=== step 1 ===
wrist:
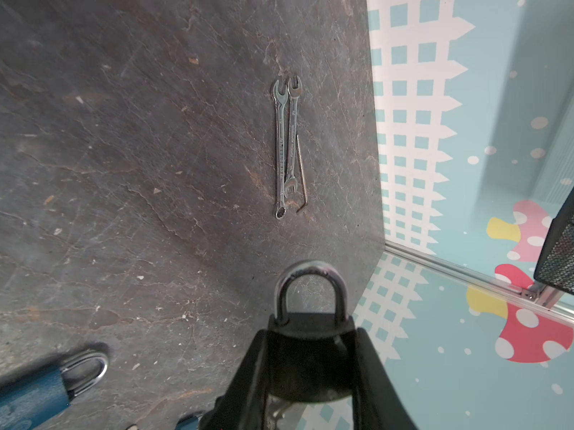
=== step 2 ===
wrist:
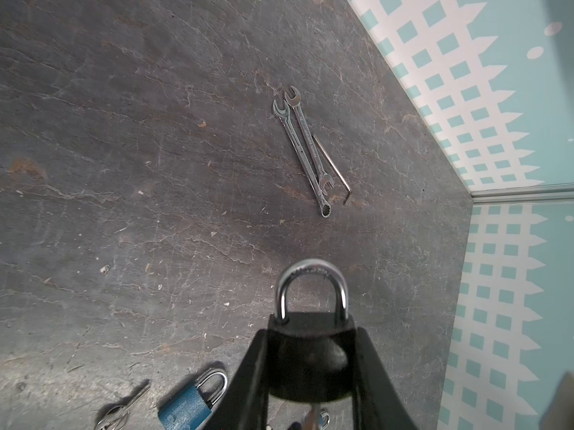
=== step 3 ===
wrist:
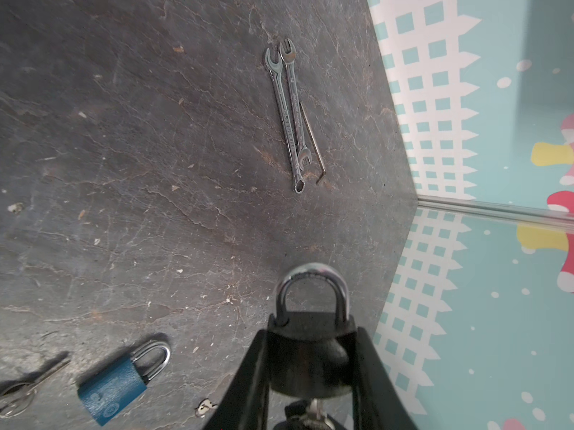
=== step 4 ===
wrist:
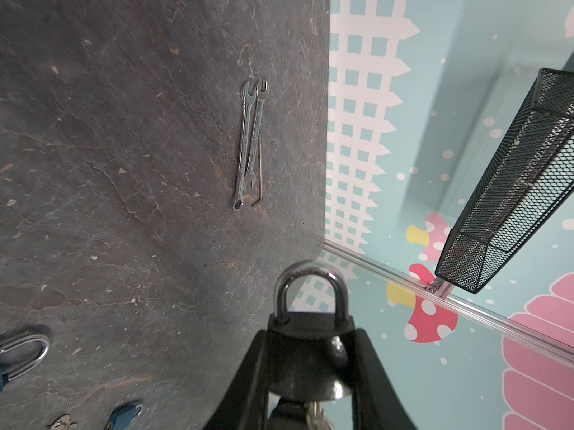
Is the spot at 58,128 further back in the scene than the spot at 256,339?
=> yes
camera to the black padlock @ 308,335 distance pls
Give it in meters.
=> 0.085 m
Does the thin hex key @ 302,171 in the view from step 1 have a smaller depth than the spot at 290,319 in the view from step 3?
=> no
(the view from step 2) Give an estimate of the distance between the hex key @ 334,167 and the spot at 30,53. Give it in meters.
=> 0.325 m
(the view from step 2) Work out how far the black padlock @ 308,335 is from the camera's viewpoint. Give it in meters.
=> 0.085 m
